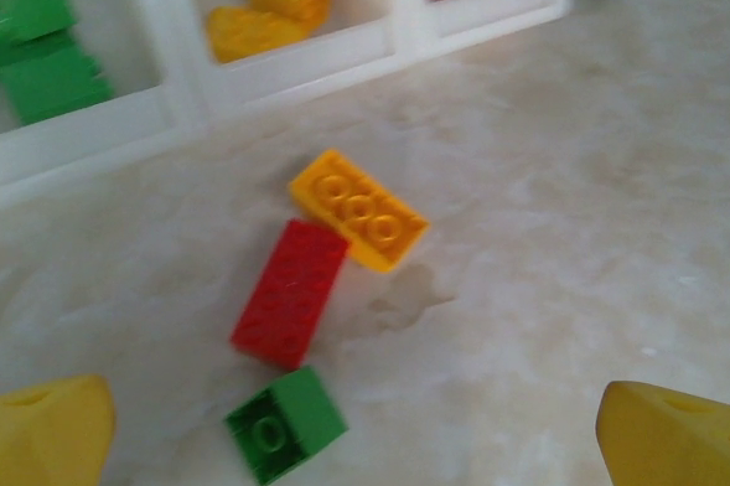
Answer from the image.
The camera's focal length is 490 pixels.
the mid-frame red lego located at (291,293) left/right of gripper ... left
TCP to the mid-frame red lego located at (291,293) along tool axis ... 11.1cm
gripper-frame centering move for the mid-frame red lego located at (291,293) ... 2.8cm left and 4.9cm down
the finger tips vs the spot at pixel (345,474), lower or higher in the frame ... higher
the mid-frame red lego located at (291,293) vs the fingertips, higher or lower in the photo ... higher
